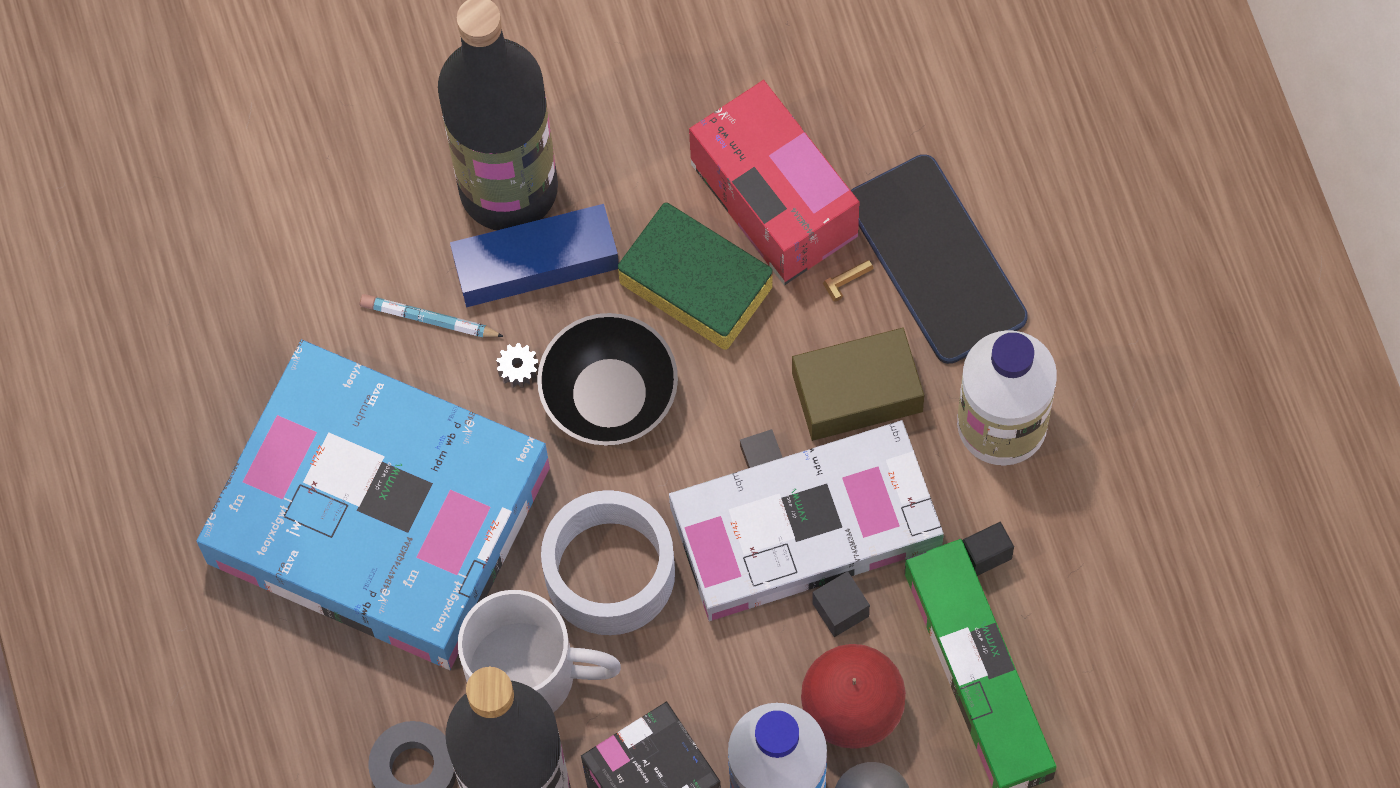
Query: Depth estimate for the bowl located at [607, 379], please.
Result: ~2.92 meters.
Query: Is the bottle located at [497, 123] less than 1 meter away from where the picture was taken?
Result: No.
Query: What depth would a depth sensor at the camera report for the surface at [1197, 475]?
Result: ~2.89 meters.
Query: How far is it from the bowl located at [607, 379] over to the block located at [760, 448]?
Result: ~0.13 meters.
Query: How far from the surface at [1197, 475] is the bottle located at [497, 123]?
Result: ~0.58 meters.
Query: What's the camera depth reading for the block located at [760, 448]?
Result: ~2.89 meters.
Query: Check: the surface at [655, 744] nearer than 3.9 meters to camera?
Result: Yes.
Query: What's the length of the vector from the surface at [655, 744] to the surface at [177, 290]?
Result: ~0.59 meters.
